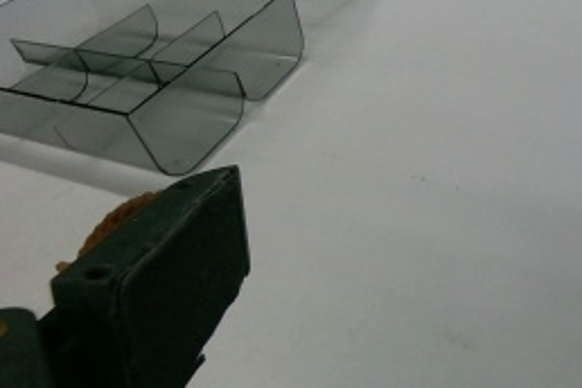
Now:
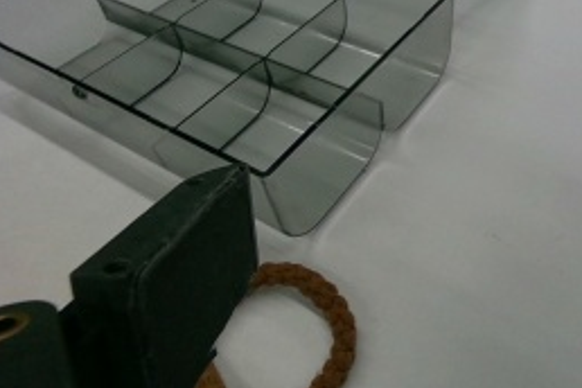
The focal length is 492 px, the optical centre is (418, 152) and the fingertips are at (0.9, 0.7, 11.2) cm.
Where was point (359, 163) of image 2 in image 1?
[228, 125]
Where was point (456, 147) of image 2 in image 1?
[310, 105]
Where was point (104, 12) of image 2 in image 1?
[21, 54]
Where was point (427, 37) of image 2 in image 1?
[272, 24]
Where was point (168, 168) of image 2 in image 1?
[74, 148]
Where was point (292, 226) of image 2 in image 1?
[167, 167]
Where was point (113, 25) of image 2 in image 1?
[30, 65]
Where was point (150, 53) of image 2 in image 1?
[60, 80]
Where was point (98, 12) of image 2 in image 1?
[16, 56]
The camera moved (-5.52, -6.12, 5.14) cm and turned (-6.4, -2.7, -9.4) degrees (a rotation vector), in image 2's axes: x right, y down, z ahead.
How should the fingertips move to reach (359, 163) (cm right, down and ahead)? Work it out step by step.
Match in image 1: (228, 125)
Lens distortion: small
With the camera's turn undone = (228, 125) rotated by (6.4, 2.7, 9.4) degrees = (263, 41)
Disparity in y = 41 - 163 = -122 px
Pixels from centre = 41 - 152 = -111 px
Depth = (focal length * move down - pixels from centre * move ahead) / disparity = (492 * (-6.12) - (-111) * 5.14) / (-122) = (-3011.04 - (-570.54)) / (-122) = -2440.5 / (-122) = 20.0 cm
Right of the camera = (x - centre x) * depth / focal length = (359 - 418) * 20.0 / 492 = -2.4 cm
Down from the camera = (y - centre y) * depth / focal length = (163 - 152) * 20.0 / 492 = 0.4 cm
Offset = (right, down, depth) - fingertips = (-2.4, 0.4, 20.0) - (0.9, 0.7, 11.2) = (-3.3, -0.3, 8.8) cm
Between the fingers? no
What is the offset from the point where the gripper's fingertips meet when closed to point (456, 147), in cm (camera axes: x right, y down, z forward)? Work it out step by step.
Match in image 1: (310, 105)
Lens distortion: small
With the camera's turn undone = (310, 105) rotated by (6.4, 2.7, 9.4) degrees = (346, 34)
Disparity in y = 34 - 147 = -113 px
Pixels from centre = 34 - 152 = -118 px
Depth = (focal length * move down - pixels from centre * move ahead) / disparity = (492 * (-6.12) - (-118) * 5.14) / (-113) = (-3011.04 - (-606.52)) / (-113) = -2404.52 / (-113) = 21.3 cm
Right of the camera = (x - centre x) * depth / focal length = (456 - 418) * 21.3 / 492 = 1.6 cm
Down from the camera = (y - centre y) * depth / focal length = (147 - 152) * 21.3 / 492 = -0.2 cm
Offset = (right, down, depth) - fingertips = (1.6, -0.2, 21.3) - (0.9, 0.7, 11.2) = (0.7, -0.9, 10.1) cm
Between the fingers? no
